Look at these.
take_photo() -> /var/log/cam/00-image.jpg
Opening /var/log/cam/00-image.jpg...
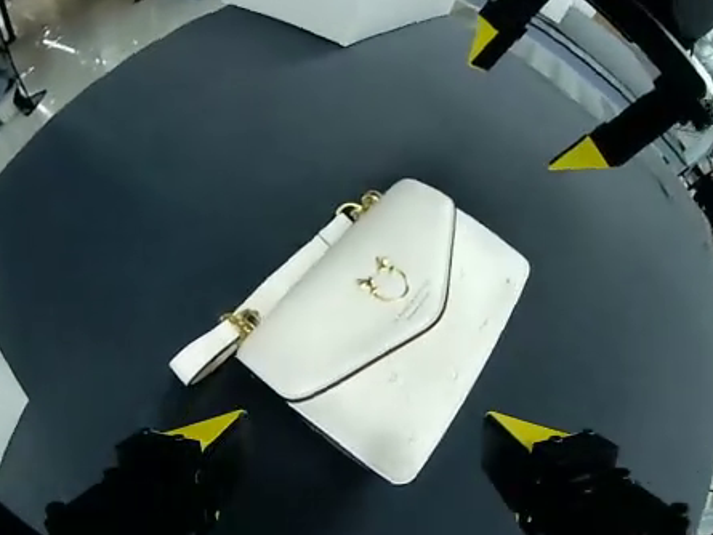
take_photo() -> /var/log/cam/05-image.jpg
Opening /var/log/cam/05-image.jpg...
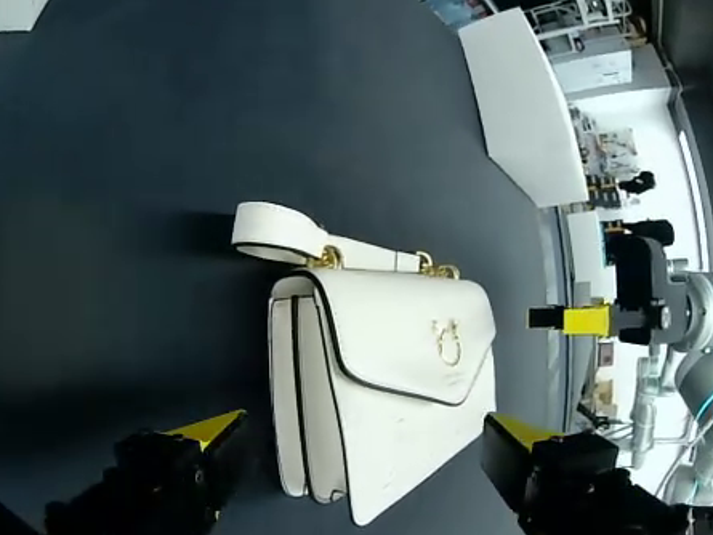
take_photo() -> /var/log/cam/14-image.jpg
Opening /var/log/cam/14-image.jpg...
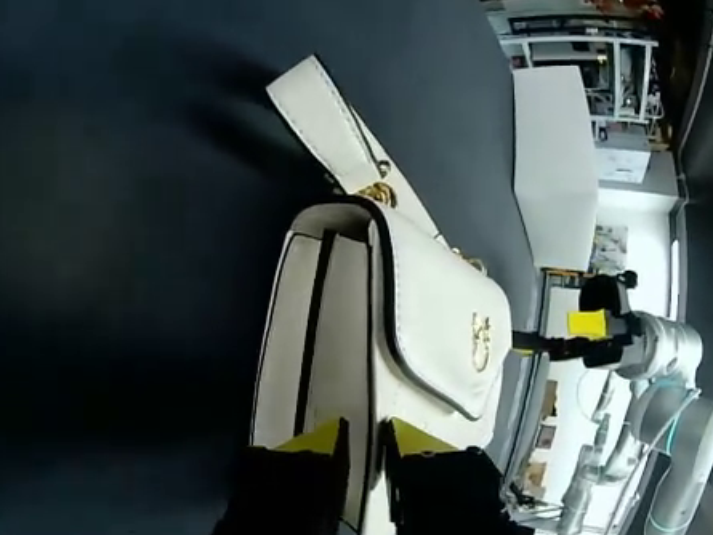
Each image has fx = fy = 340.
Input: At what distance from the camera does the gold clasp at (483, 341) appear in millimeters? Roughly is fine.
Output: ~170 mm
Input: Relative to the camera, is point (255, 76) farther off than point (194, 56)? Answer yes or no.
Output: yes
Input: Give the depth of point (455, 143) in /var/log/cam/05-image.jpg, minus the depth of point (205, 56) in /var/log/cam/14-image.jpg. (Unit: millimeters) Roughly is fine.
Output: 328 mm
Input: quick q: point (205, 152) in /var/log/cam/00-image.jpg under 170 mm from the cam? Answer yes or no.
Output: no
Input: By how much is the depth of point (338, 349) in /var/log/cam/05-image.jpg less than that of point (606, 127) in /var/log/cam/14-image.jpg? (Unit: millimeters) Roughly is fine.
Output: 3006 mm
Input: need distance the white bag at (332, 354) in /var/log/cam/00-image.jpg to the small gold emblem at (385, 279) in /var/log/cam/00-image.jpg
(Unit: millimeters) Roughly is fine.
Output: ~63 mm
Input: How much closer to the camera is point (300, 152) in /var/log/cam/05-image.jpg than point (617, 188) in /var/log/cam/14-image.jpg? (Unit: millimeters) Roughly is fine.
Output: 3775 mm
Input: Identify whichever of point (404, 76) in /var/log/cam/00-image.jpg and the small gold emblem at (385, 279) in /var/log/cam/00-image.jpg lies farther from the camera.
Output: point (404, 76) in /var/log/cam/00-image.jpg
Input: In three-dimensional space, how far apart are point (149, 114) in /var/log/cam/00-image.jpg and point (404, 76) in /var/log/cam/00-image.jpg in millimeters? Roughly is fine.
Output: ~349 mm
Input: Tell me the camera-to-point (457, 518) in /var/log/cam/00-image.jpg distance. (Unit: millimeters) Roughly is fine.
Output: ~216 mm
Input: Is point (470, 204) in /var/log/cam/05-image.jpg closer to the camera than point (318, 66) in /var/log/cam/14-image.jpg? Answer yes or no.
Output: no
